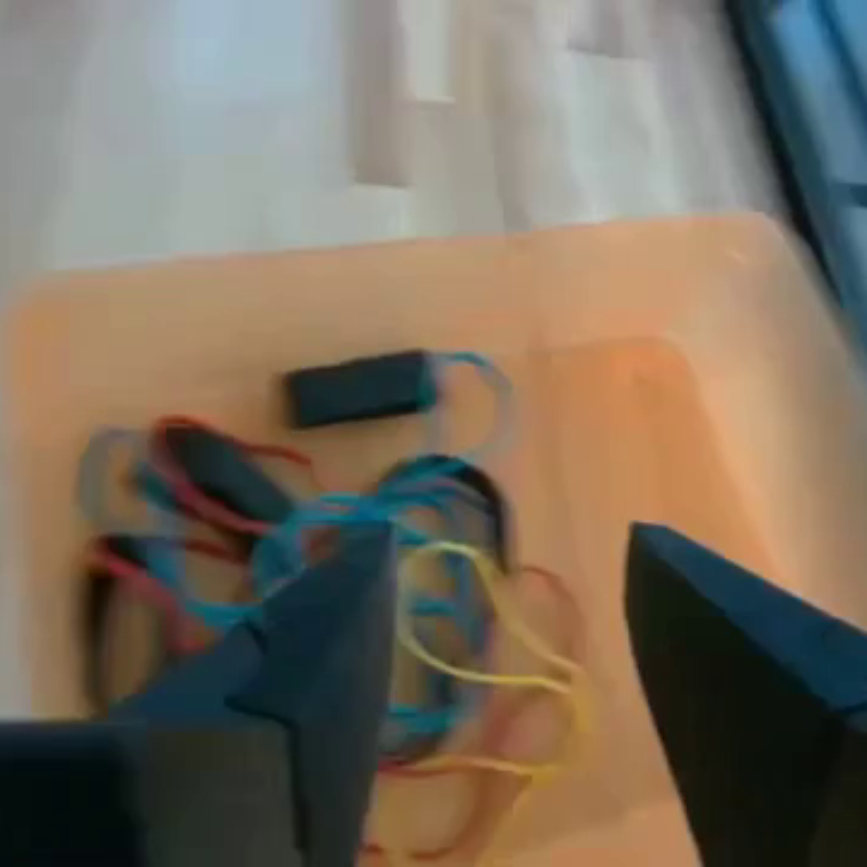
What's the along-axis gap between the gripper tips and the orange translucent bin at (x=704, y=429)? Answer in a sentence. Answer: Moving straight along its axis, the tool tip reaches the level of the orange translucent bin at (x=704, y=429) after 19.8 centimetres.
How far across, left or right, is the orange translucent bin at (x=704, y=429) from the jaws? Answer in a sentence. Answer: To line the gripper up with the orange translucent bin at (x=704, y=429), it needs to move 9.0 centimetres right.
